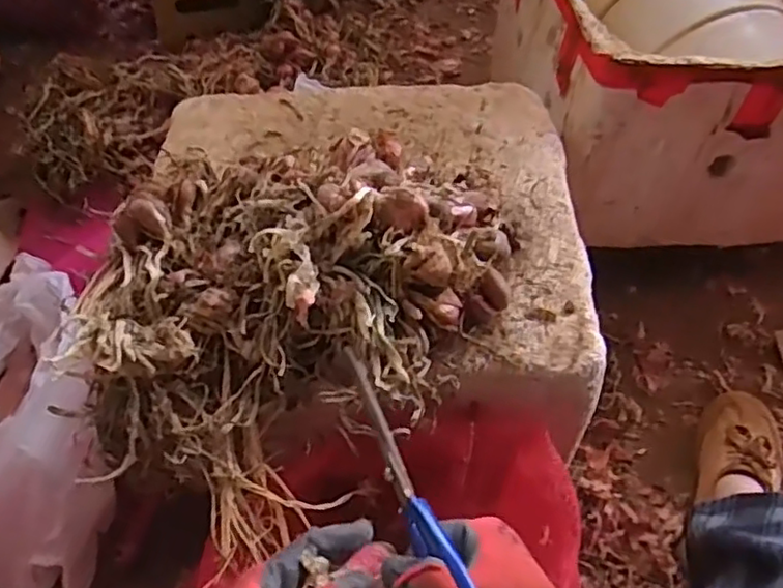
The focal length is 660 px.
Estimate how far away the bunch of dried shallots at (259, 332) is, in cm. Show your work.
Edges: (78, 304), (506, 304)
Actual size ≈ 36.7 cm
Size in pixels = 506 - 78 = 428 px
Depth = focal length · actual size / size in pixels = 660 · 36.7 / 428 = 56.6 cm
